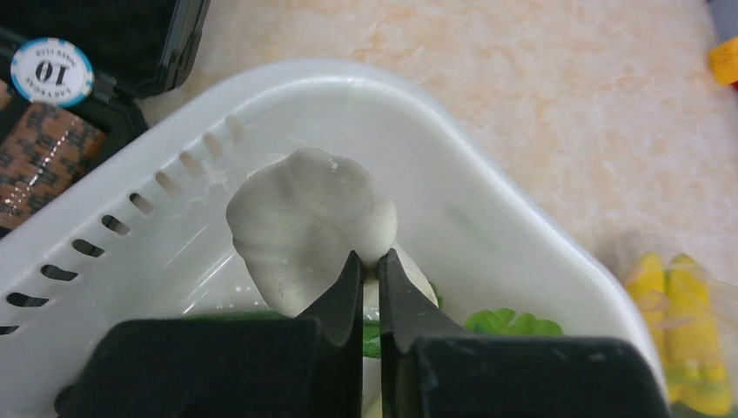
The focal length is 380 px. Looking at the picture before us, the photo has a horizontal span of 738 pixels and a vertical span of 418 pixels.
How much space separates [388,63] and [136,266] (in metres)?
0.28

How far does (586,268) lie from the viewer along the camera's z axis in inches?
8.15

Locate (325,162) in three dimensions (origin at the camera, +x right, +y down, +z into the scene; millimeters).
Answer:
(-18, -17, 139)

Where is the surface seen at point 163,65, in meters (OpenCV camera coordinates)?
(-0.128, -0.087, 0.225)

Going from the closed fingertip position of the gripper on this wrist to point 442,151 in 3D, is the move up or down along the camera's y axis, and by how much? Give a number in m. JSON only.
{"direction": "up", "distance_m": 0.051}

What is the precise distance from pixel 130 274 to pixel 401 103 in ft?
0.52

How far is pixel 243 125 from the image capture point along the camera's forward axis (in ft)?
0.53

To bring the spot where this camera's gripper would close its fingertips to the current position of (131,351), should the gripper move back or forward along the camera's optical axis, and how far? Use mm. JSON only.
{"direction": "back", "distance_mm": 116}

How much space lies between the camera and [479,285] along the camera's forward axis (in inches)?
10.52

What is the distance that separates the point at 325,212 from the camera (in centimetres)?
13.8

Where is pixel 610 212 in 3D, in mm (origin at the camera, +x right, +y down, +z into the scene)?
(266, 3, 422)

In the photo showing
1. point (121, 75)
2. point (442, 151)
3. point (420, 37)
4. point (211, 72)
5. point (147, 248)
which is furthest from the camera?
point (420, 37)

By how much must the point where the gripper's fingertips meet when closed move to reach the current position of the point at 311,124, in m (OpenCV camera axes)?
(-0.032, -0.063, 0.044)

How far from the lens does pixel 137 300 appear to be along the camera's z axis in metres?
0.21

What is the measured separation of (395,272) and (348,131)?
0.11 metres

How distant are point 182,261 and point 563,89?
1.429 feet

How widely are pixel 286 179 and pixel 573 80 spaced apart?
1.423ft

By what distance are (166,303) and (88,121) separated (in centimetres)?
12.3

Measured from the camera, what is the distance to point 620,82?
18.76 inches

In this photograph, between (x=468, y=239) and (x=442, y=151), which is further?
(x=468, y=239)

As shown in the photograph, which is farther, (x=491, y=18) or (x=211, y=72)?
(x=491, y=18)

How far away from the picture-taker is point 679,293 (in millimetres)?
327

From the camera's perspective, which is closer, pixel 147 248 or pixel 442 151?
pixel 147 248

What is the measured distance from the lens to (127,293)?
0.20 meters

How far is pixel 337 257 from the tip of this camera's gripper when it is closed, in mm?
16

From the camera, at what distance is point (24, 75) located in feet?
0.70

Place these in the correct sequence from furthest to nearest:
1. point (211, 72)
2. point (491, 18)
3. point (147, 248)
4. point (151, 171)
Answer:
point (491, 18)
point (211, 72)
point (147, 248)
point (151, 171)
